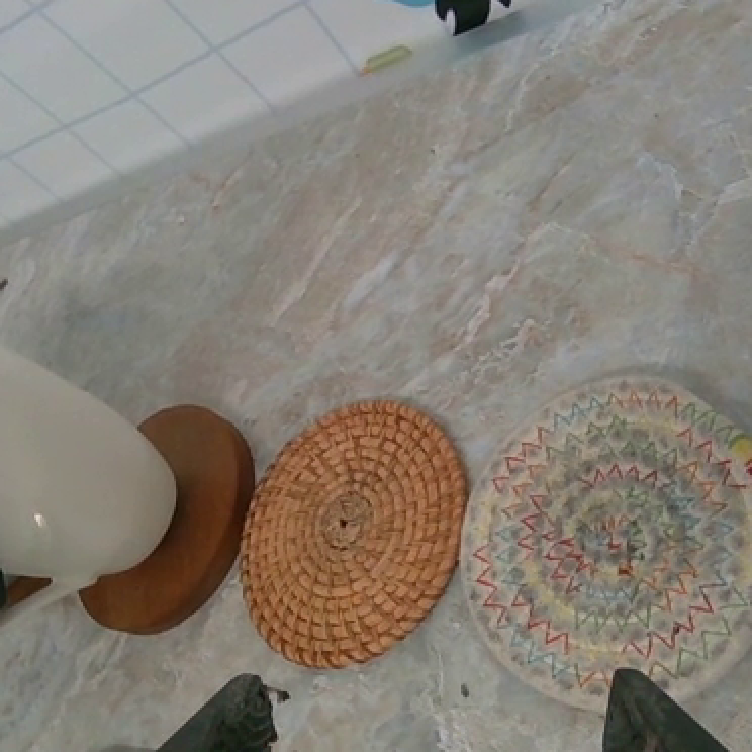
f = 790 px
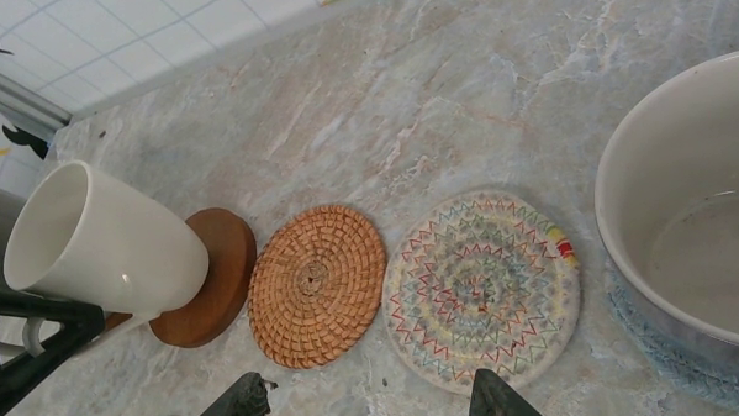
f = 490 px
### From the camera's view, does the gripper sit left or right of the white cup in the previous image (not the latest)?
Right

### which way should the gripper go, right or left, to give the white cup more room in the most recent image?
Right

